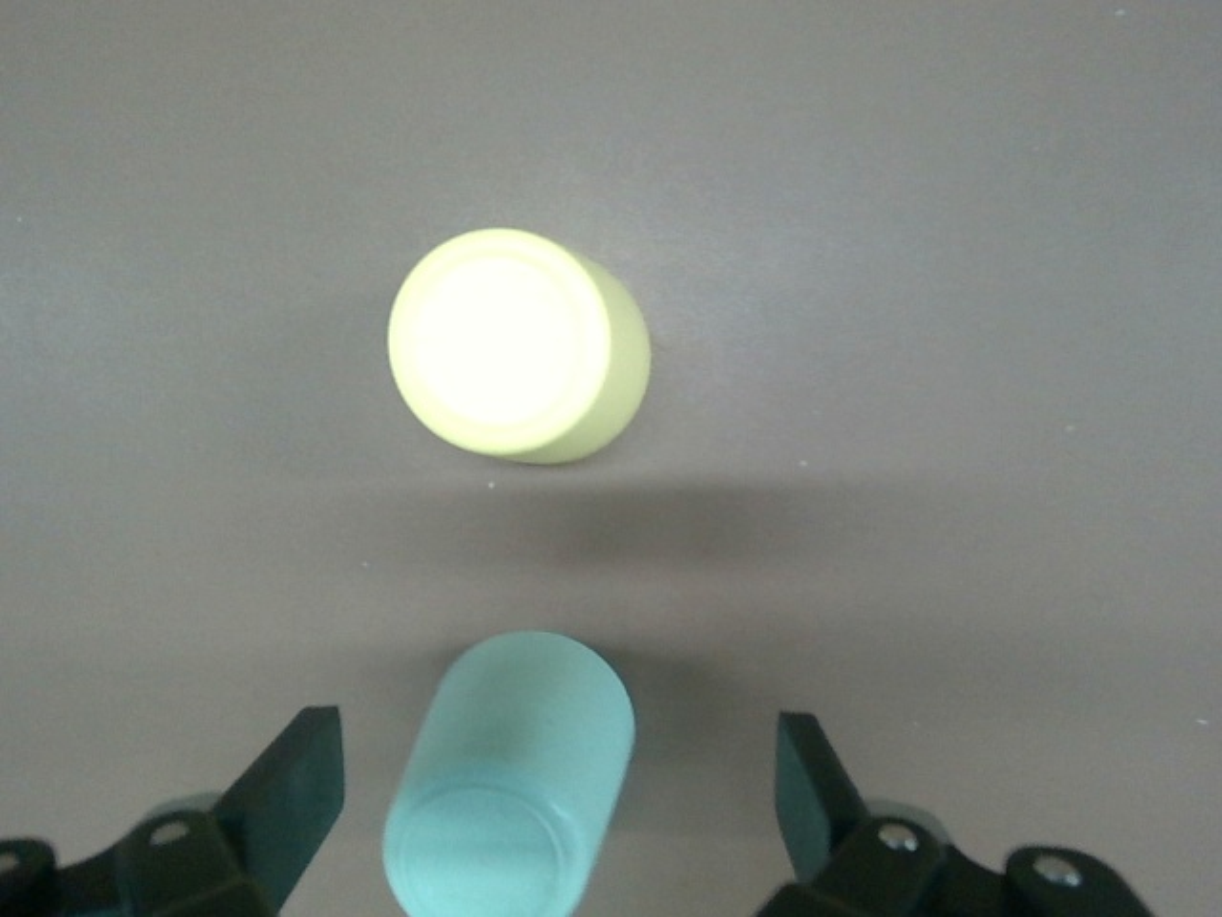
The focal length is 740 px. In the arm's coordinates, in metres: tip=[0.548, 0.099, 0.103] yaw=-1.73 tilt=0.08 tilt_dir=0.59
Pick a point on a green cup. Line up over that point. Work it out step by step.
Green cup: at (514, 774)
Where the gripper would land: (599, 607)
Gap right in the image ≈ -0.017 m
Gap up in the image ≈ -0.021 m
Image right, in the arm's axes = (cos(yaw), sin(yaw)) = (cos(-1.73), sin(-1.73)) = (-0.159, -0.987)
Image up, in the arm's axes = (-sin(yaw), cos(yaw)) = (0.987, -0.159)
Move = gap right × image right + gap up × image up = -0.017 × (-0.159, -0.987) + (-0.021) × (0.987, -0.159) = (-0.018, 0.020) m
Target = tip + move = (0.548, 0.099) + (-0.018, 0.020) = (0.530, 0.119) m
Distance to move = √((-0.018)² + 0.020²) = 0.027 m
Already lined up (within 0.02 m)? 0.027 ≥ 0.02, so no
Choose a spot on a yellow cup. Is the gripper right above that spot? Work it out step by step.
Yellow cup: at (516, 348)
Where the gripper would land: (599, 607)
Gap right in the image ≈ -0.014 m
Gap up in the image ≈ 0.087 m
Image right, in the arm's axes = (cos(yaw), sin(yaw)) = (cos(-1.73), sin(-1.73)) = (-0.159, -0.987)
Image up, in the arm's axes = (-sin(yaw), cos(yaw)) = (0.987, -0.159)
Move = gap right × image right + gap up × image up = -0.014 × (-0.159, -0.987) + 0.087 × (0.987, -0.159) = (0.088, 0.000) m
Target = tip + move = (0.548, 0.099) + (0.088, 0.000) = (0.636, 0.099) m
Distance to move = √(0.088² + 0.000²) = 0.088 m
Lined up (within 0.02 m)? 0.088 ≥ 0.02, so no
